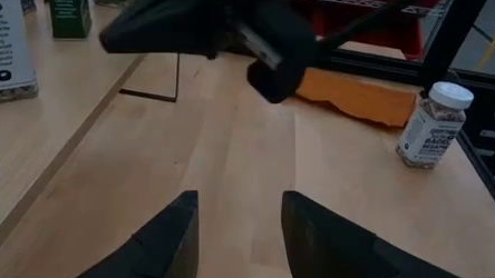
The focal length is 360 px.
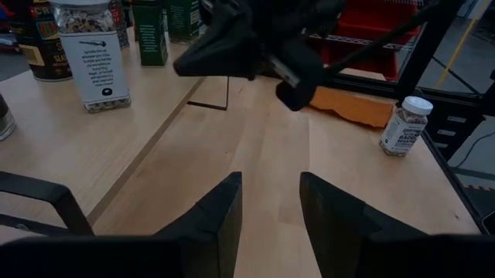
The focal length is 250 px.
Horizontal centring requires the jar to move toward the left.
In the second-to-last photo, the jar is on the right.
